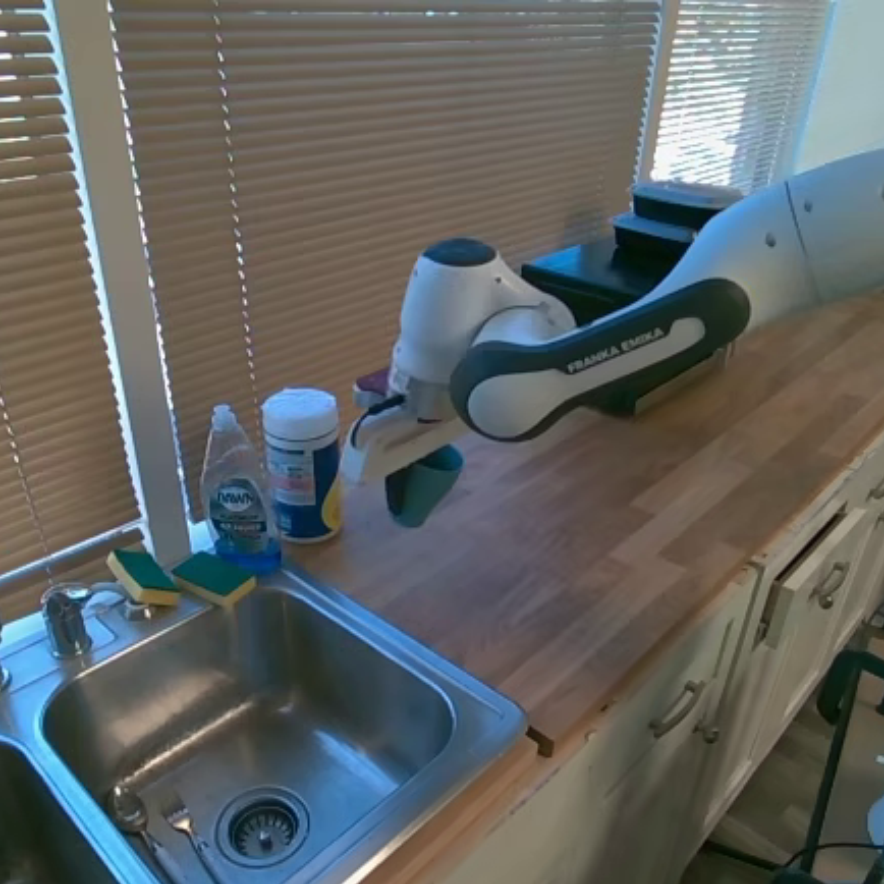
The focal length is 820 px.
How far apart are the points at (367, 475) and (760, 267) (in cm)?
42.0
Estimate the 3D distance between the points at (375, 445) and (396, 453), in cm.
4.7
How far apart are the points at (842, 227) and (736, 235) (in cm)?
7.3
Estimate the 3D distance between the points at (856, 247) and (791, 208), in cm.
5.6
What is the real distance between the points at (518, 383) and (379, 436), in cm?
18.7
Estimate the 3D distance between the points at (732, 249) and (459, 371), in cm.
24.1
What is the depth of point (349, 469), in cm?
87.9
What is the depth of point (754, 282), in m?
0.650
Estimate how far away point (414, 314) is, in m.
0.800
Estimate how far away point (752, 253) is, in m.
0.648
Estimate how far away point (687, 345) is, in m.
0.670
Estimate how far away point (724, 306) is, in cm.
64.8
